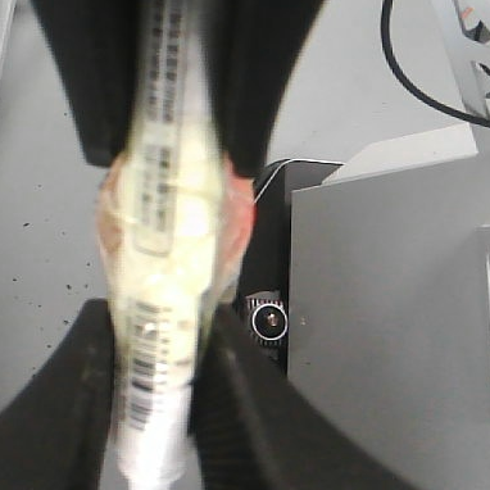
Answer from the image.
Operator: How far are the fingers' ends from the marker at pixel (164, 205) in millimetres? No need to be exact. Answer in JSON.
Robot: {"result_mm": 38}
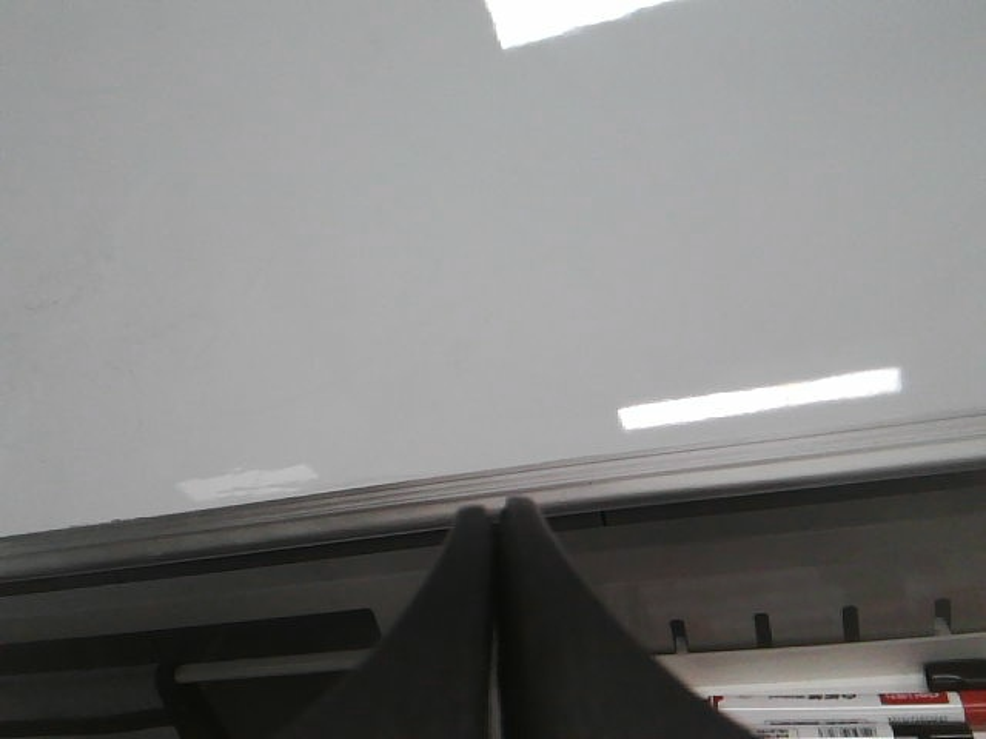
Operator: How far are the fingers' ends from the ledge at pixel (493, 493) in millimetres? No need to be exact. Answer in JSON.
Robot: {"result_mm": 193}
